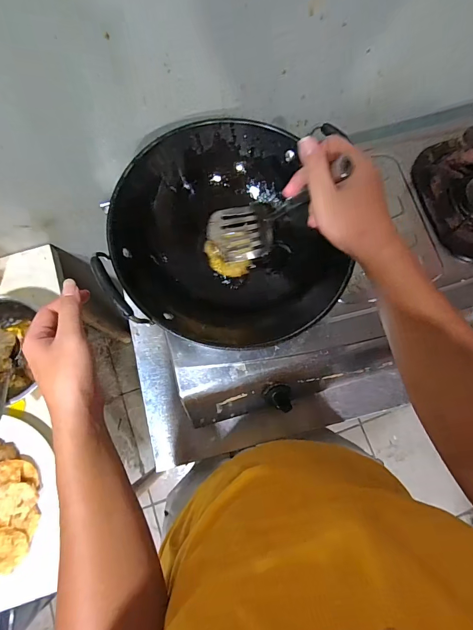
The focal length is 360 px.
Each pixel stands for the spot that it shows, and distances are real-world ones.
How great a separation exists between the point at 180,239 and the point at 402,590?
1.434 feet

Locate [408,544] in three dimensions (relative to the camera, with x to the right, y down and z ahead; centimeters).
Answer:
(11.1, 14.7, 23.3)

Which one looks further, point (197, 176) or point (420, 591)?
point (197, 176)

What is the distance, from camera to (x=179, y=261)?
1.663 ft

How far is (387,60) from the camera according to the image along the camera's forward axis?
20.98 inches

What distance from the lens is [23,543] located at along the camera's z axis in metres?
0.578

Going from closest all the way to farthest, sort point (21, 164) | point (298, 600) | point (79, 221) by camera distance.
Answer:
point (298, 600) < point (21, 164) < point (79, 221)

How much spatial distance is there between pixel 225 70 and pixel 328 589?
0.563 meters

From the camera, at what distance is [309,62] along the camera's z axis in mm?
498

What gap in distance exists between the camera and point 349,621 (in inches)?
7.69

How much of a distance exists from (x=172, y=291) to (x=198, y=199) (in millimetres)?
137

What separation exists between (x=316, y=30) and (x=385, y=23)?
110mm

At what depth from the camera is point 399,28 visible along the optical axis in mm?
502

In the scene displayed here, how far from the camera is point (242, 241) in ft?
1.748

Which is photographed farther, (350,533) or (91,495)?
(91,495)

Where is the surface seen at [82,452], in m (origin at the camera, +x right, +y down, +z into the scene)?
(-0.138, 0.123, 0.324)

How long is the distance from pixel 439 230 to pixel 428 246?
0.032m

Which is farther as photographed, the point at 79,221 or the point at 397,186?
the point at 79,221

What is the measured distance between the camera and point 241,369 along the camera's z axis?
1.720ft

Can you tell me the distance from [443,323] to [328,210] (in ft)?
0.470

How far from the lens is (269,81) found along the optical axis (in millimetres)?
514

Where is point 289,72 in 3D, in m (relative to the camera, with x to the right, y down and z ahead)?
(0.074, -0.338, 0.505)

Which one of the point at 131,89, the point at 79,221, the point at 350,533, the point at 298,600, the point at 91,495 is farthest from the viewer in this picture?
the point at 79,221
